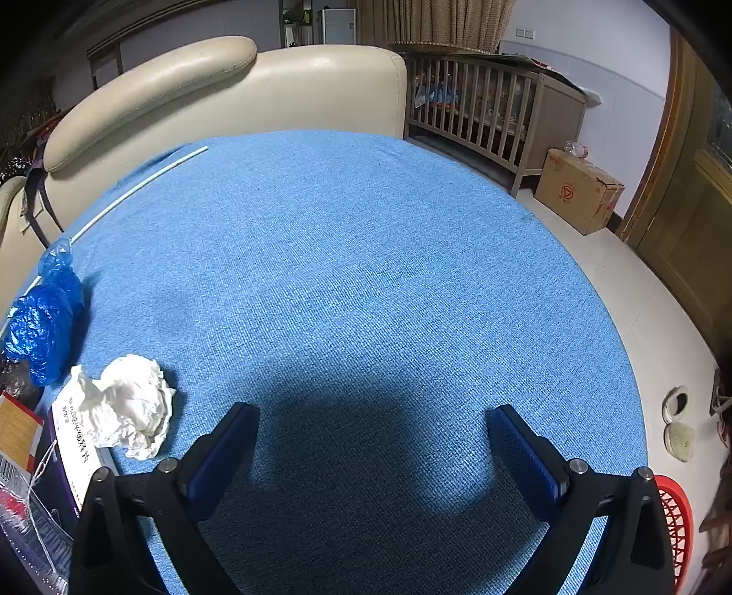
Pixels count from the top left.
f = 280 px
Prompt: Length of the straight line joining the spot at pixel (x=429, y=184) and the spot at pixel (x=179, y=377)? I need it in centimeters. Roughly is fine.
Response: About 25cm.

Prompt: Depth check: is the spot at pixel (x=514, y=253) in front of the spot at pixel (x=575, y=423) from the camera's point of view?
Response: nope

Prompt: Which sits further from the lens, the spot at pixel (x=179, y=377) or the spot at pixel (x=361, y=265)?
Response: Farther: the spot at pixel (x=361, y=265)

